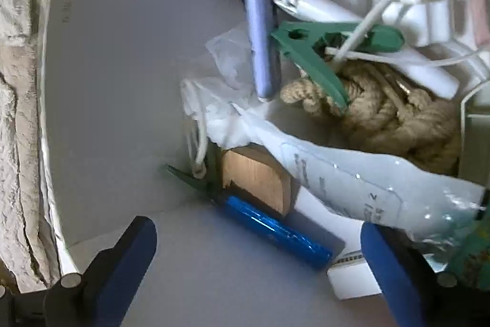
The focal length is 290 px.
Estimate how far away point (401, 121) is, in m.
0.09
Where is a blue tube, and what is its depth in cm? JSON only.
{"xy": [275, 232], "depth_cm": 15.3}
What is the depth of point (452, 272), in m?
0.07
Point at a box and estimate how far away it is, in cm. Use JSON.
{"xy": [145, 52], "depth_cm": 11.3}
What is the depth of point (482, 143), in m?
0.08
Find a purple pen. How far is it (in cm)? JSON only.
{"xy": [256, 4], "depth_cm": 9.8}
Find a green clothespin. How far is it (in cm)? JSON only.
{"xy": [320, 52], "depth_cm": 9.6}
